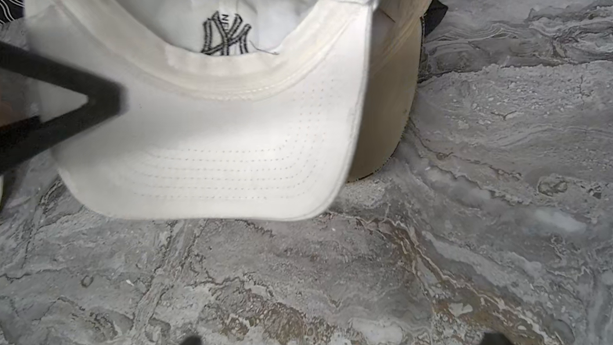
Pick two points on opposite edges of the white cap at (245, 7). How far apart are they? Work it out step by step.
Real span ≈ 18.4 cm
Opposite edges: (25, 7), (374, 7)
Span in the image = 374 − 25 = 349 px
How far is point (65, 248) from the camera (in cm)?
41.9
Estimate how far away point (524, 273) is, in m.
0.28
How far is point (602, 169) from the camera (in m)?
0.30
